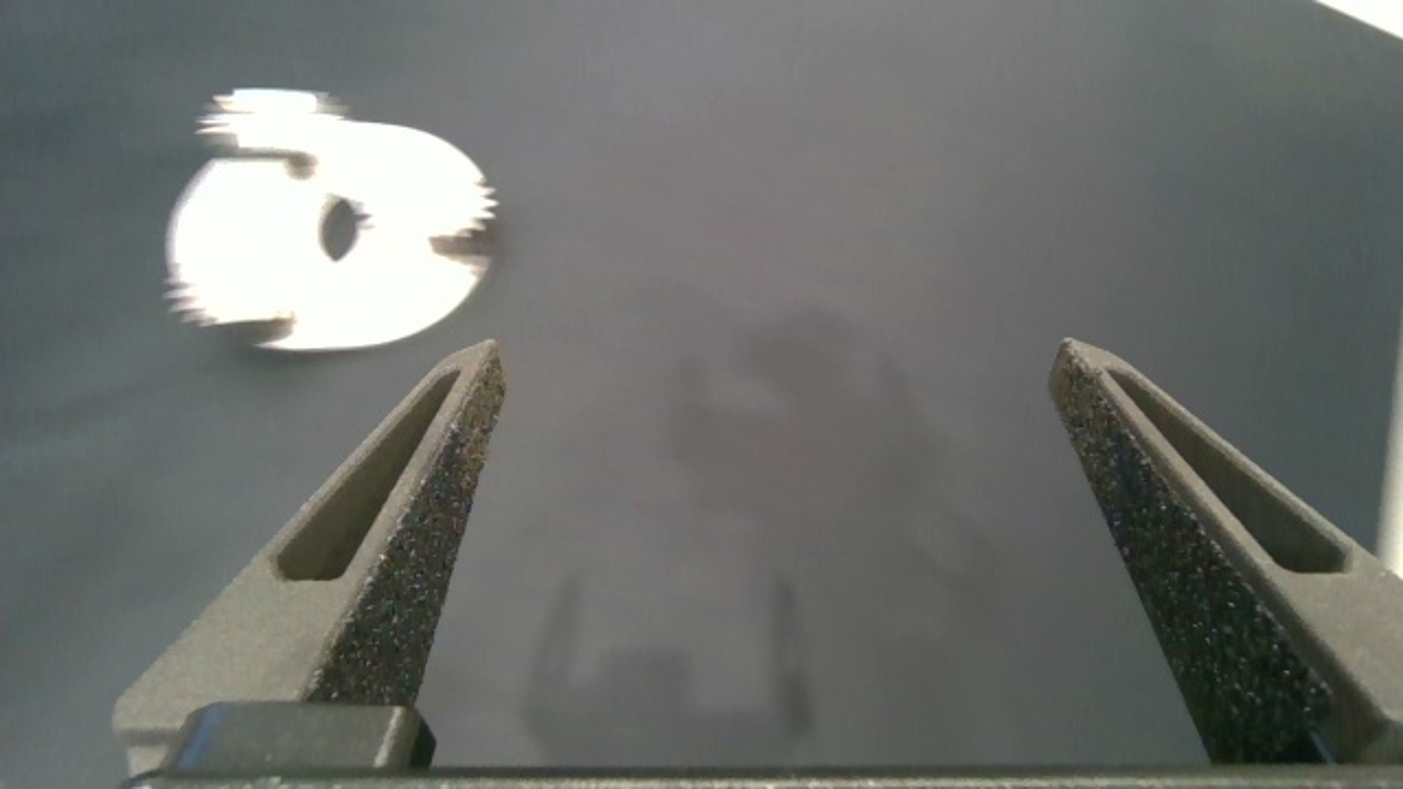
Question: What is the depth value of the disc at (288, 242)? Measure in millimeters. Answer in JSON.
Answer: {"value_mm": 382}

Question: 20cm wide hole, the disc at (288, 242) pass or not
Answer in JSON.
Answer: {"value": true}

